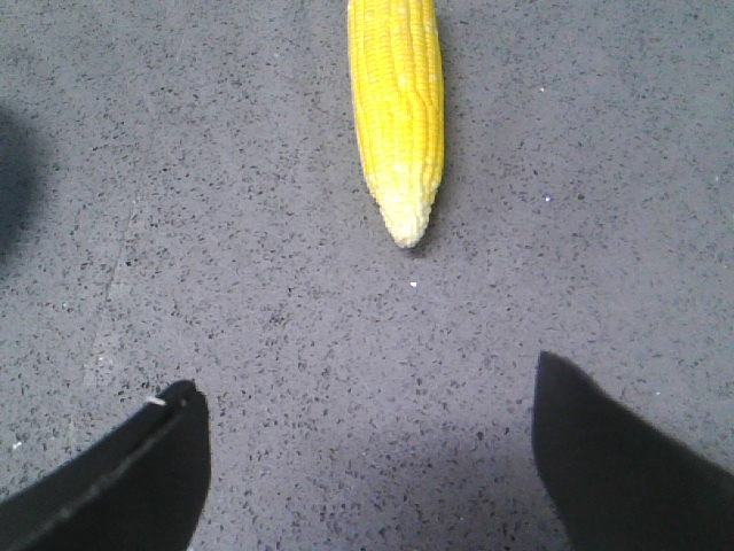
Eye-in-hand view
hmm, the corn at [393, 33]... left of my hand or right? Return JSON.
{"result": "right"}
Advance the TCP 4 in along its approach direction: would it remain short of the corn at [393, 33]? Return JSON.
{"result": true}
